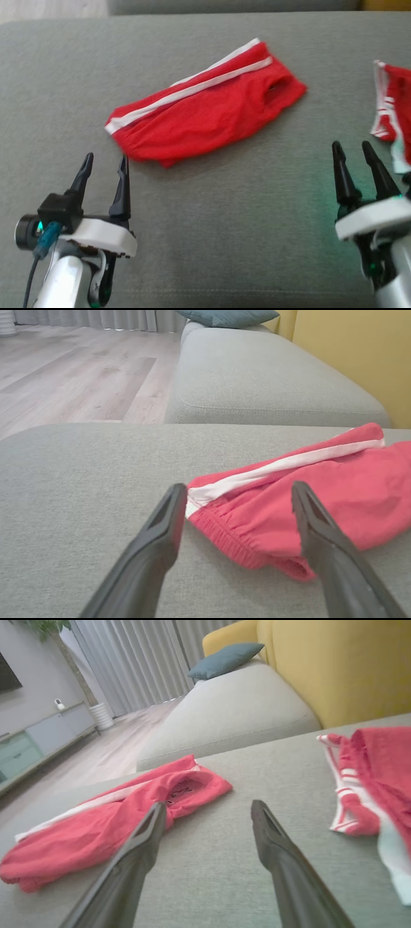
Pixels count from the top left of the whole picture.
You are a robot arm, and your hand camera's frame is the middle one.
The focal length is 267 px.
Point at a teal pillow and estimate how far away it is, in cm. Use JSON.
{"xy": [226, 311], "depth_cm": 149.2}
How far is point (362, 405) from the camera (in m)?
0.653
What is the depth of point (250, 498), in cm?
21.4
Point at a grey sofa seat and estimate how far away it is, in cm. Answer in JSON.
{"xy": [259, 379], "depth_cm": 67.4}
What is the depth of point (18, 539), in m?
0.212
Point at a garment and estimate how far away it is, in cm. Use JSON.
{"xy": [367, 494], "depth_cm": 22.1}
